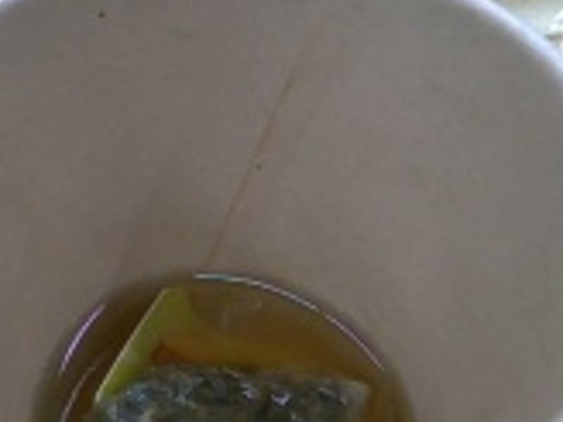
Give the depth of the spot at pixel (166, 66) relative to the camera. (in meters)
Approximately 0.100 m.
So how far away from us is the spot at pixel (557, 8) in this picture in meters?
0.219 m or so.
How far away from the viewer does the spot at pixel (283, 200) sit in meters?
Close to 0.127 m.
